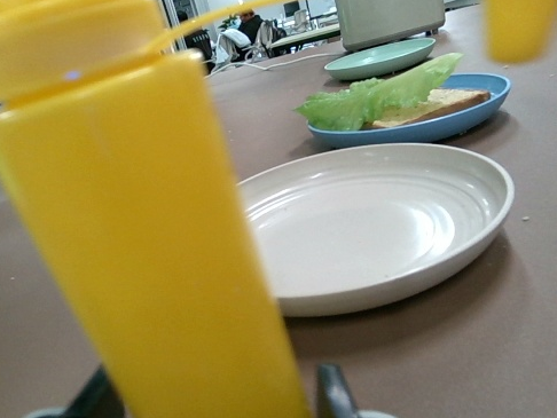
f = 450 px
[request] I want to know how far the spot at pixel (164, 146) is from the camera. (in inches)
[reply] 3.0 inches
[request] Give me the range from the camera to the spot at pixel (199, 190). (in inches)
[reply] 3.3 inches
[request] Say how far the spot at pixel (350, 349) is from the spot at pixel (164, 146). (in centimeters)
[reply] 14.5 centimeters
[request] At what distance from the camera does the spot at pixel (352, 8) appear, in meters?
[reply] 1.088 meters
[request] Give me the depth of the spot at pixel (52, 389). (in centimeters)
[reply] 21.4 centimeters
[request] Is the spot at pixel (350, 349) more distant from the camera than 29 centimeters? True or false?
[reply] false
